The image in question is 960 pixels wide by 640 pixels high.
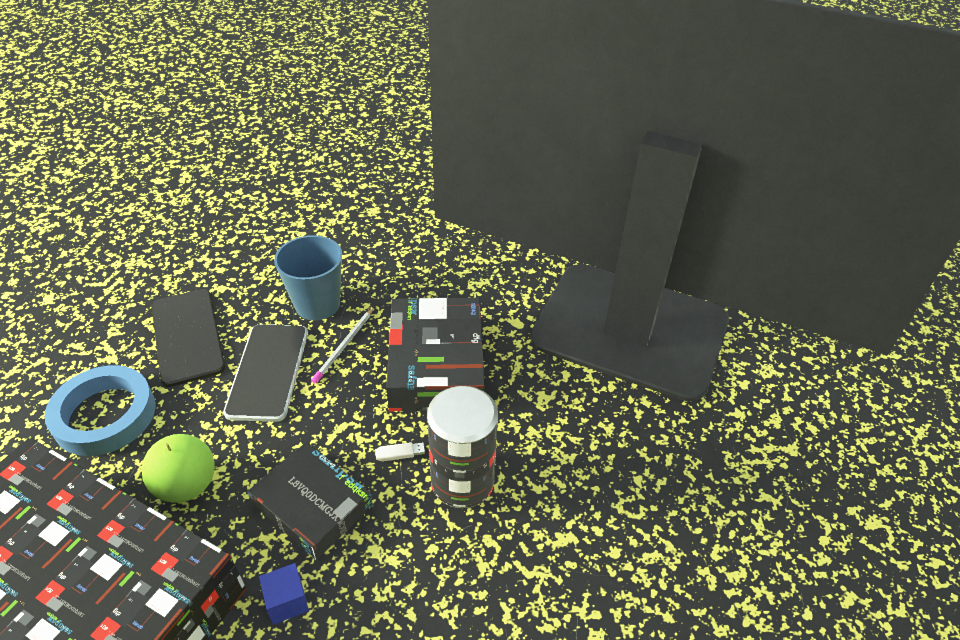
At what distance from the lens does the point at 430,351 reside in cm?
84.4

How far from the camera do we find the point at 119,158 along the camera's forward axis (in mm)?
1177

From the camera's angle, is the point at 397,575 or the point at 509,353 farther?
the point at 509,353

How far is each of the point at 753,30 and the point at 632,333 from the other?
37.3 cm

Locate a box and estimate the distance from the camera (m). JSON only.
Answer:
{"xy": [311, 499], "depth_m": 0.728}

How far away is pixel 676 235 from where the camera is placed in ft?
2.56

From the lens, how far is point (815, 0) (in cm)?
165.7

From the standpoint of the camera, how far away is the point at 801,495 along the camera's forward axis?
2.530 feet

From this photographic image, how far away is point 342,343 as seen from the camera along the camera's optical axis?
2.947 ft

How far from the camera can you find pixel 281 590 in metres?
0.66

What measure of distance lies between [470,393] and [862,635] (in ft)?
1.37

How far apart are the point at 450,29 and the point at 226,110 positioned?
0.67 m

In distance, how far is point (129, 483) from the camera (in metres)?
0.77

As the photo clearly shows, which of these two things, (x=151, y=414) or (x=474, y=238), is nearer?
(x=151, y=414)

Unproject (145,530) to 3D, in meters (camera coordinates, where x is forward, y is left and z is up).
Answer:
(0.653, 0.295, -0.186)

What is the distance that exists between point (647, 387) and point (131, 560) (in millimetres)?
559

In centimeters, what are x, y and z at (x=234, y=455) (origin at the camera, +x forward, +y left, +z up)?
(79.3, 26.3, -14.5)

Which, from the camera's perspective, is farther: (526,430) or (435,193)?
(435,193)
